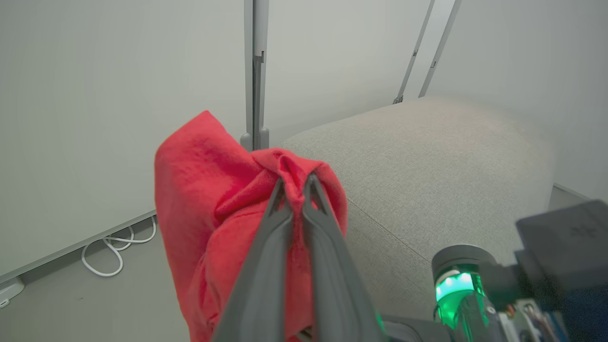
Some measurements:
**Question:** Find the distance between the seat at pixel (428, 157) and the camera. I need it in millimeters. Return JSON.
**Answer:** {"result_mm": 528}

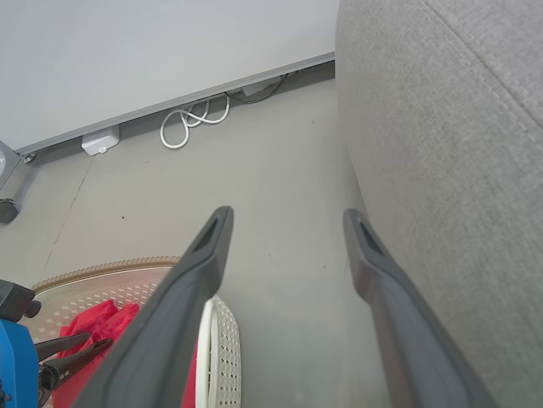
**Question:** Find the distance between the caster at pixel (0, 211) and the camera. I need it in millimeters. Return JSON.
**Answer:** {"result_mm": 696}

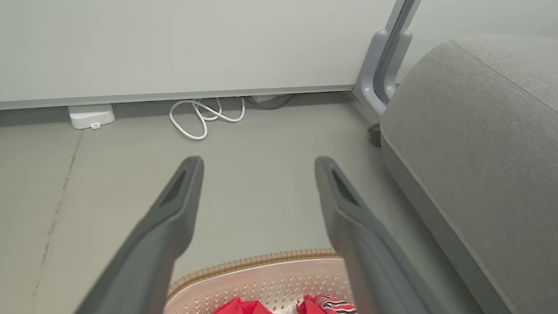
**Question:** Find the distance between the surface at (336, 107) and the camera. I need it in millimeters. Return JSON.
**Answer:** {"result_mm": 887}

